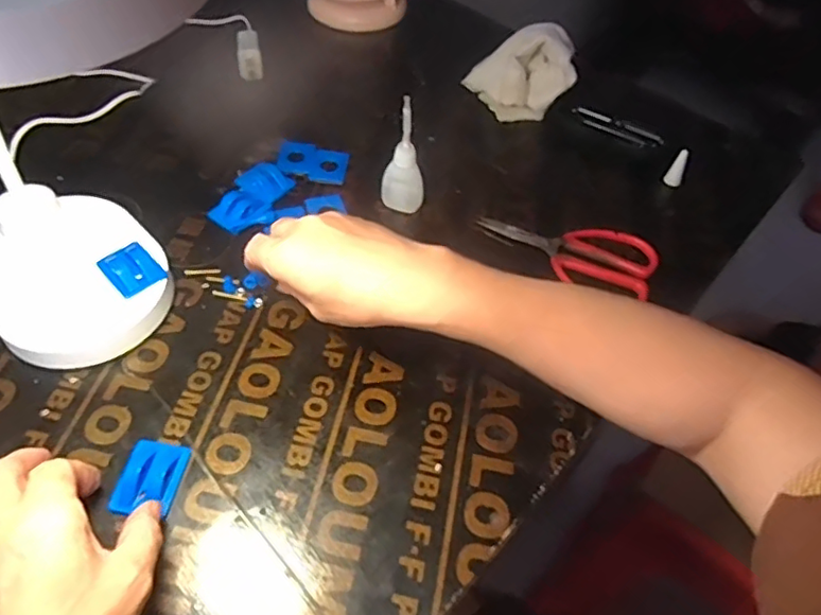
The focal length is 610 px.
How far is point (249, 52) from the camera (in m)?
0.65
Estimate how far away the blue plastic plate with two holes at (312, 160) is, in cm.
57.5
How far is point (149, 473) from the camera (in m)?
0.36
